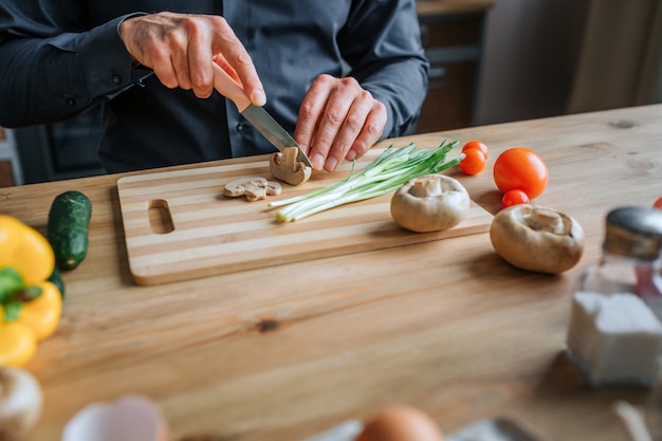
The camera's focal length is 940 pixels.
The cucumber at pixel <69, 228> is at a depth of 873 millimeters.
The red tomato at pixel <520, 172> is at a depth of 983 millimeters.
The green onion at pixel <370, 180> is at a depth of 1001 millimeters.
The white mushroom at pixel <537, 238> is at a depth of 845 millimeters.
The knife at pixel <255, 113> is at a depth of 1029 millimeters.
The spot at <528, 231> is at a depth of 851 millimeters.
